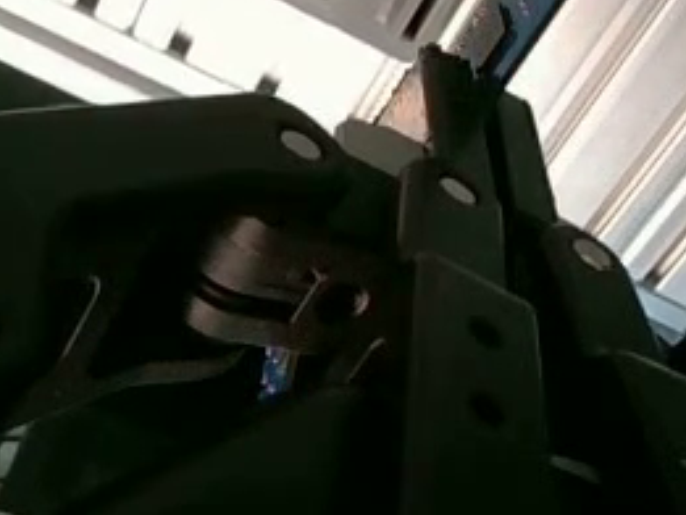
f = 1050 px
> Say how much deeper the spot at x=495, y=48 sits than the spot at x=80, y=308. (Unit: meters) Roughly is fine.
0.06 meters
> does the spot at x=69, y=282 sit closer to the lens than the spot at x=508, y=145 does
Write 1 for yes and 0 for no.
1
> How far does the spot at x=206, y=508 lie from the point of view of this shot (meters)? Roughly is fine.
0.07 meters
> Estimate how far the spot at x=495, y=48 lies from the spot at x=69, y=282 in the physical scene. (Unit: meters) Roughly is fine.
0.09 meters
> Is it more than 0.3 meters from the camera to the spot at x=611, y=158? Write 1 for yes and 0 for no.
1
